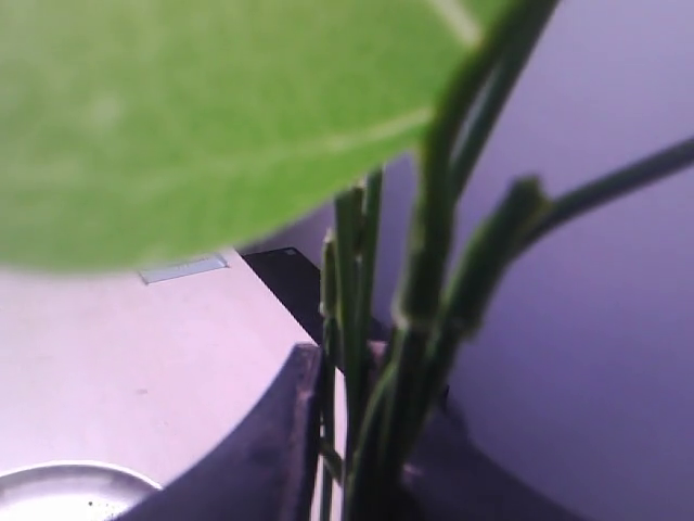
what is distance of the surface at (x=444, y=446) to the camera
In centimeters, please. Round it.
8 centimeters
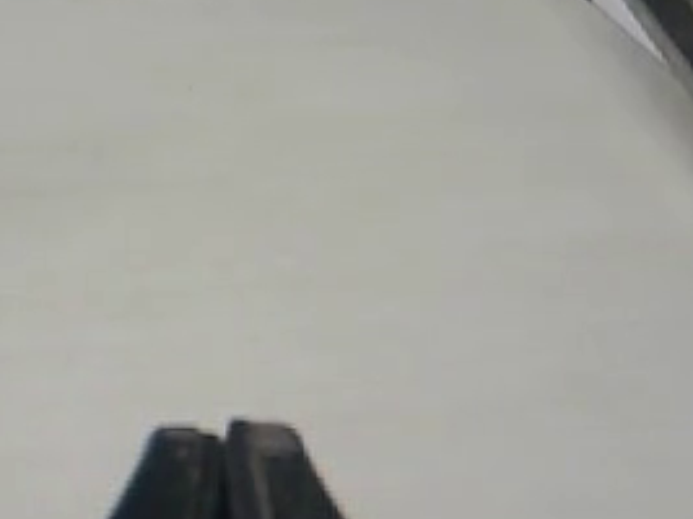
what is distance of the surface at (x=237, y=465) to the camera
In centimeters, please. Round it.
11 centimeters
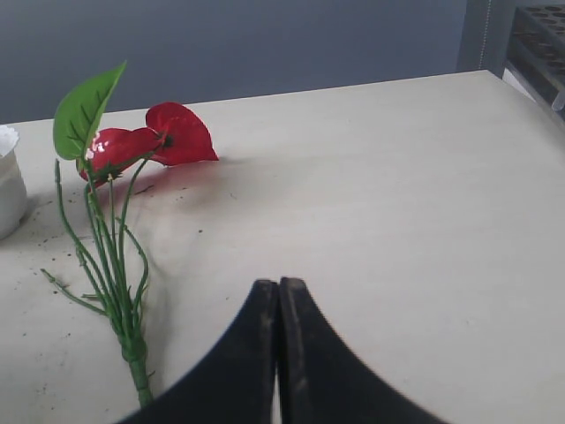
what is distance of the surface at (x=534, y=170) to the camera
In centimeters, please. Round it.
48 centimeters
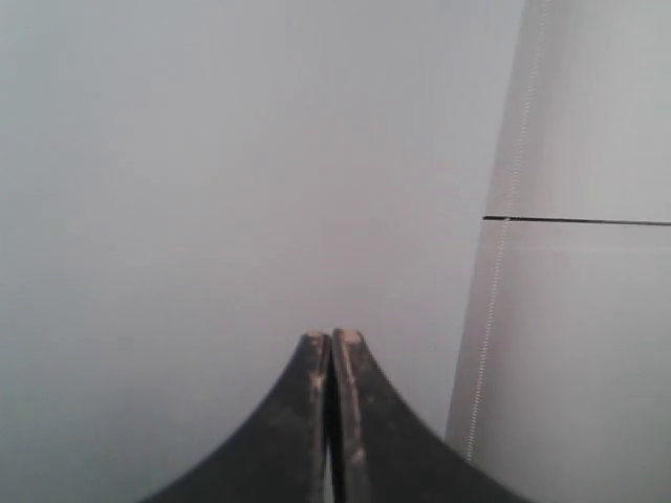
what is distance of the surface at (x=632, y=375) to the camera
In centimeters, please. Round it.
97 centimeters
